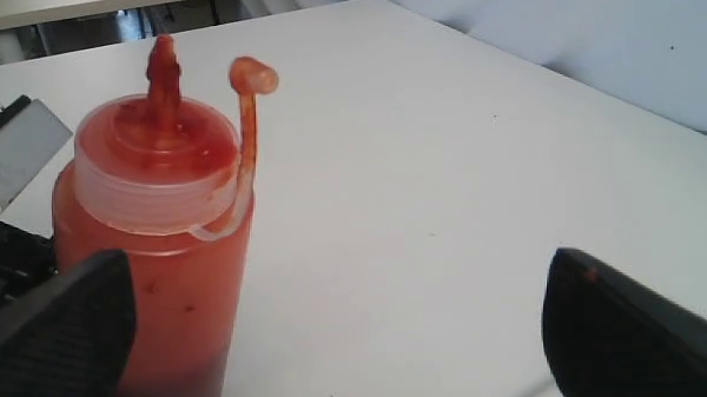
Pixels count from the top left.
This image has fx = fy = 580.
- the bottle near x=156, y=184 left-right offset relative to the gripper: 0.055 metres left
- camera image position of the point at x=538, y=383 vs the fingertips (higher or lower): lower
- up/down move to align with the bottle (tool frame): 0.003 metres up
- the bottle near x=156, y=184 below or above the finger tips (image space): above
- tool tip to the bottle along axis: 0.067 metres
